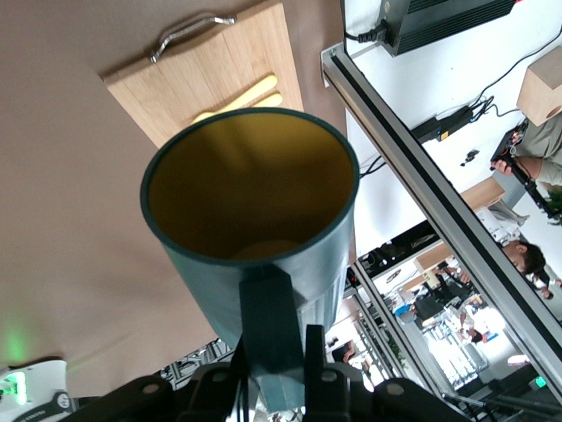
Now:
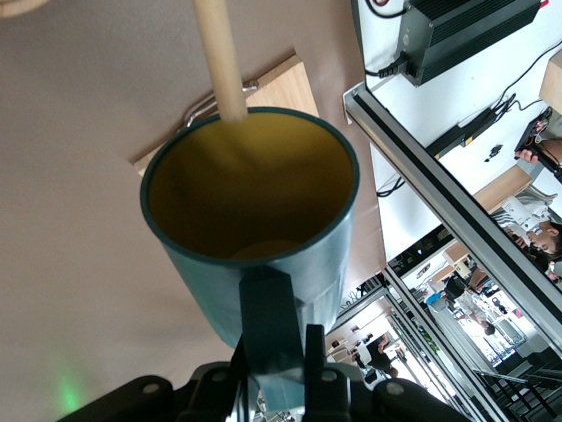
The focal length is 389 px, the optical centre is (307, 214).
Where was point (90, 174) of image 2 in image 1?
[56, 80]
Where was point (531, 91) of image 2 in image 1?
[509, 98]
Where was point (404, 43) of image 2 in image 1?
[385, 11]
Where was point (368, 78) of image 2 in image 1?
[348, 41]
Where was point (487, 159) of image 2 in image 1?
[463, 163]
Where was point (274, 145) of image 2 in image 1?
moved
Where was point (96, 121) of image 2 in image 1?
[67, 20]
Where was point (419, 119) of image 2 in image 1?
[398, 100]
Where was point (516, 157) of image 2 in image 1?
[492, 168]
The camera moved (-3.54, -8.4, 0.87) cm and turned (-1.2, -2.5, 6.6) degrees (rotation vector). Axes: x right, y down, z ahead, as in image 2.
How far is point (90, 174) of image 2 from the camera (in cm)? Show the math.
In image 1: (56, 80)
Lens distortion: small
Without the rotation = (56, 80) rotated by (1.2, 2.5, -6.6) degrees = (64, 103)
Parallax in y = 103 - 174 = -71 px
Pixels from centre = 103 - 214 = -111 px
Depth = (focal length · move down - pixels from centre · move ahead) / parallax = (389 · (-8.4) - (-111) · 0.87) / (-71) = (-3267.6 - (-96.57)) / (-71) = -3171.03 / (-71) = 44.7 cm
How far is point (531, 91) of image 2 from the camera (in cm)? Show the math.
In image 1: (509, 98)
Lens distortion: small
Without the rotation = (509, 98) rotated by (1.2, 2.5, -6.6) degrees = (517, 62)
Parallax in y = 62 - 91 = -29 px
Pixels from centre = 62 - 214 = -152 px
Depth = (focal length · move down - pixels from centre · move ahead) / parallax = (389 · (-8.4) - (-152) · 0.87) / (-29) = (-3267.6 - (-132.24)) / (-29) = -3135.36 / (-29) = 108.1 cm
